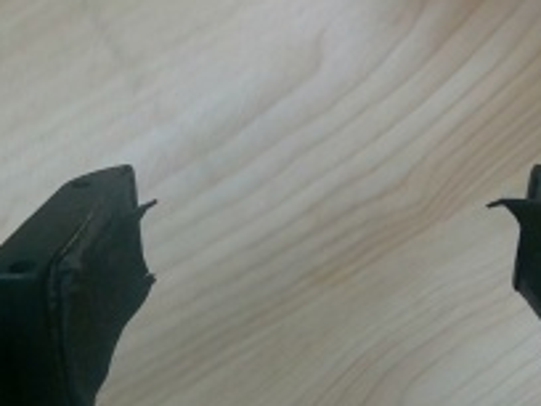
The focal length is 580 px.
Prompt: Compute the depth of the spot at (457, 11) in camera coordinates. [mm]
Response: 218 millimetres

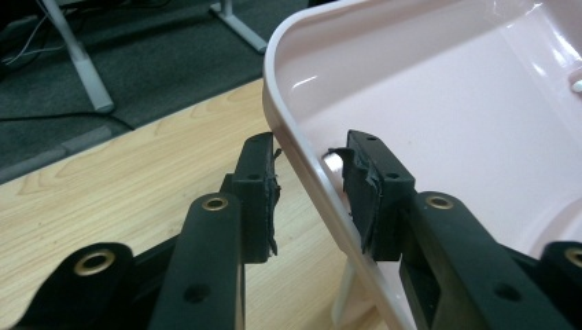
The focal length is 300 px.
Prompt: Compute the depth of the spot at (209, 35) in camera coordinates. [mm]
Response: 1598 millimetres

